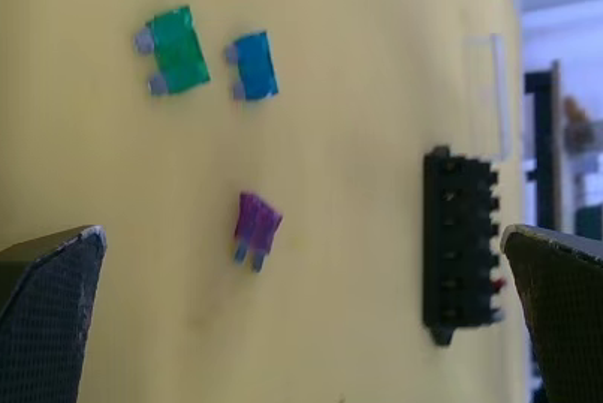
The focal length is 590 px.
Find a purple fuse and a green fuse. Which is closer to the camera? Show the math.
Purple fuse: pixel (258, 222), depth ~ 16.7 cm
Green fuse: pixel (168, 36), depth ~ 13.8 cm
Compare the depths: 13.8 < 16.7
Answer: green fuse
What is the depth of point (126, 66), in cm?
13.0
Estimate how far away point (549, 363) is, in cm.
8.6
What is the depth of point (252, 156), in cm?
17.4
